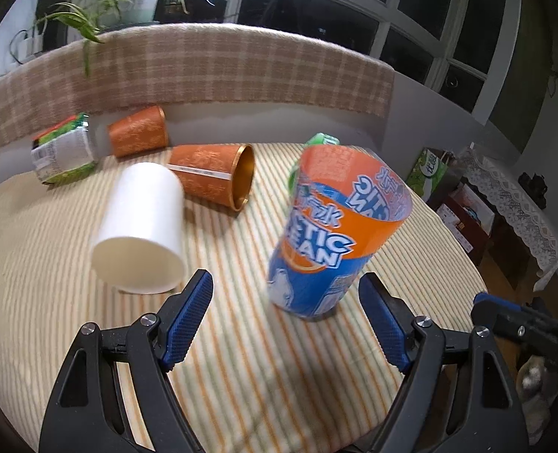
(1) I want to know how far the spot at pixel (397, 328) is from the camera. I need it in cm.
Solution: 7.1 cm
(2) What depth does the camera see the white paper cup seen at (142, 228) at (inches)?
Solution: 4.9 in
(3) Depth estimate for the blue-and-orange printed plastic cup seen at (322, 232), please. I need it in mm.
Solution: 116 mm
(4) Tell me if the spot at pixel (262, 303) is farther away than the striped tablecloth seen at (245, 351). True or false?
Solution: True
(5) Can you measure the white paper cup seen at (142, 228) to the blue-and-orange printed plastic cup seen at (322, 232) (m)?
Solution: 0.108 m
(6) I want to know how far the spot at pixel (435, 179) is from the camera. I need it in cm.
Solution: 60.7 cm
